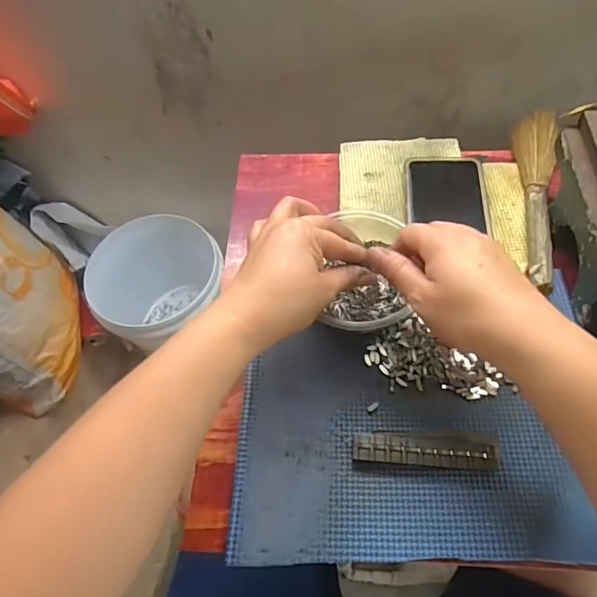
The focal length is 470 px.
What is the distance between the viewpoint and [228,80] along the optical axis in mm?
683

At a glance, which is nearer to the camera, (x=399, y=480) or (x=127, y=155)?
(x=399, y=480)

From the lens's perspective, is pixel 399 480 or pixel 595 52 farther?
pixel 595 52

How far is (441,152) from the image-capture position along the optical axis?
515 mm

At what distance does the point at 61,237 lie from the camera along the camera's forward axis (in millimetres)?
1004

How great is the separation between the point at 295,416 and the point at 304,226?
0.150 meters

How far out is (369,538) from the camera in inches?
12.61

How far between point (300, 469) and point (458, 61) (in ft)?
1.776

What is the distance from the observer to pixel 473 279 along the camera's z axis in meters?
0.274

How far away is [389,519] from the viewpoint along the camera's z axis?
12.82 inches

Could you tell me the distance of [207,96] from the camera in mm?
716

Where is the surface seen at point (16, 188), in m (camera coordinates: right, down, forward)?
(-0.594, -0.232, 0.991)

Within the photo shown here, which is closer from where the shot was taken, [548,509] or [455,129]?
[548,509]

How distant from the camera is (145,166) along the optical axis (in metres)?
0.937

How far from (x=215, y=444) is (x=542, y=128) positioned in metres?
0.458

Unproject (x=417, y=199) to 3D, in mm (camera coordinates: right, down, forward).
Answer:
(116, -96, 459)

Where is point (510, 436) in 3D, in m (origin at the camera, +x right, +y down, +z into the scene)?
(0.157, 0.102, 0.349)

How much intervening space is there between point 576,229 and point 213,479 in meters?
0.357

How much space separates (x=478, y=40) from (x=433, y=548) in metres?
0.575

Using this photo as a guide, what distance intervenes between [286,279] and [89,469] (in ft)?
0.512

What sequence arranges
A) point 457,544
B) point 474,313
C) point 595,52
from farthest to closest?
point 595,52, point 457,544, point 474,313

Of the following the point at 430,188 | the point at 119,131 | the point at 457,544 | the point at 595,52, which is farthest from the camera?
the point at 119,131

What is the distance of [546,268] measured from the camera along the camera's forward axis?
396mm
